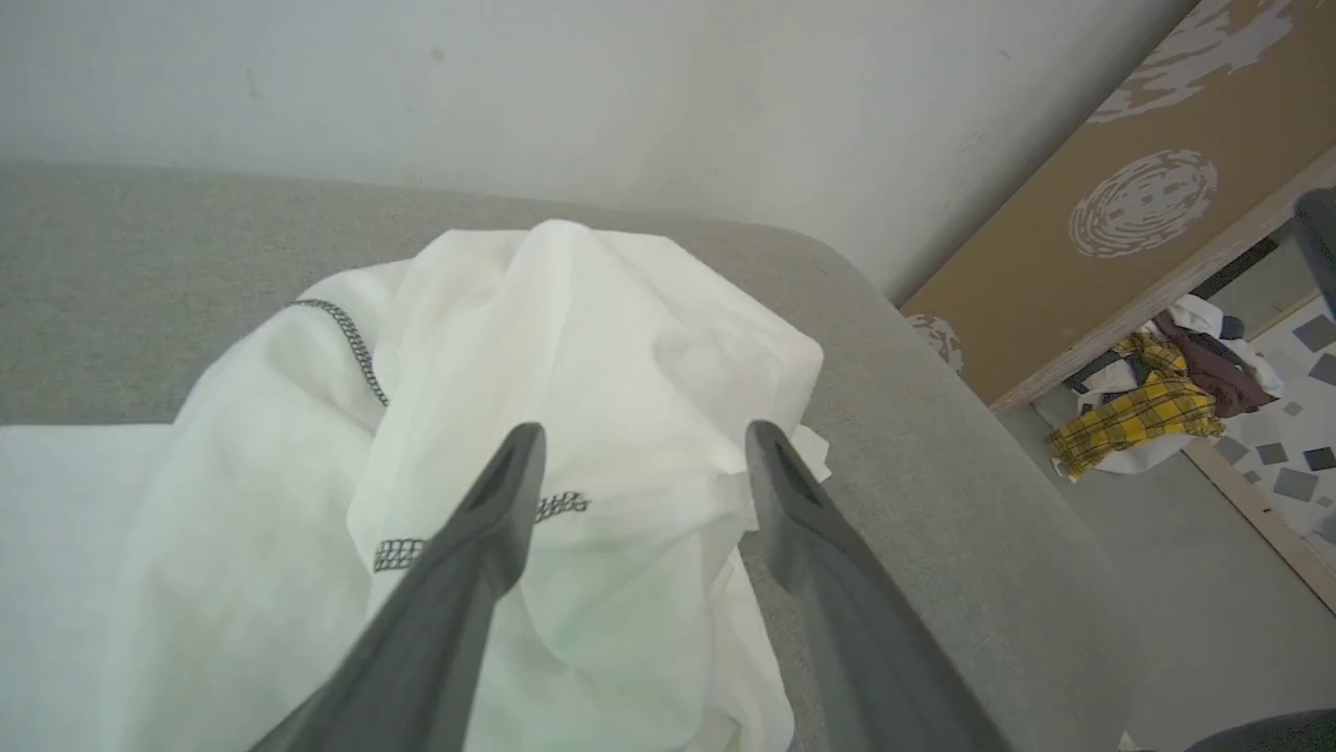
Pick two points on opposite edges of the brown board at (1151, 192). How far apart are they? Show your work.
Real size ≈ 24.6 cm
Edges: (1082, 125), (1208, 248)
Apparent size = √((1208 − 1082)² + (248 − 125)²) = 176 px
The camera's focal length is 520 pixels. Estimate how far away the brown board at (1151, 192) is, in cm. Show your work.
Distance from the camera = focal length × real size / apparent size = 520 × 24.6 / 176 = 72.7 cm
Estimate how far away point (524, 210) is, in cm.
35.1
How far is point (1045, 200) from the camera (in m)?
0.80
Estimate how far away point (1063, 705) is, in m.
0.27
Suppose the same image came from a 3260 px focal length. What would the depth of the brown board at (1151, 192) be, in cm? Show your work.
Distance from the camera = focal length × real size / apparent size = 3260 × 24.6 / 176 = 455.7 cm
